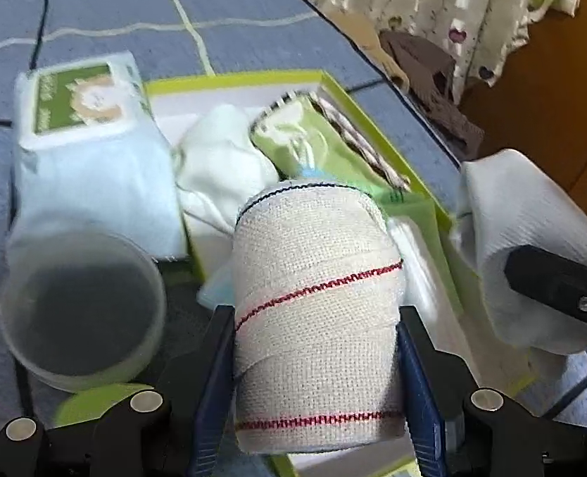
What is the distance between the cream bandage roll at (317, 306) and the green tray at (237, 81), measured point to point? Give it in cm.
26.1
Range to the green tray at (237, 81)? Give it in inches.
12.5
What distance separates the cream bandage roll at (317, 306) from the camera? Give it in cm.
10.0
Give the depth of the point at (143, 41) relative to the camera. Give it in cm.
38.5
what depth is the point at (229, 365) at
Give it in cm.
10.4
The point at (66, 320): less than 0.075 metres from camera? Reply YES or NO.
NO
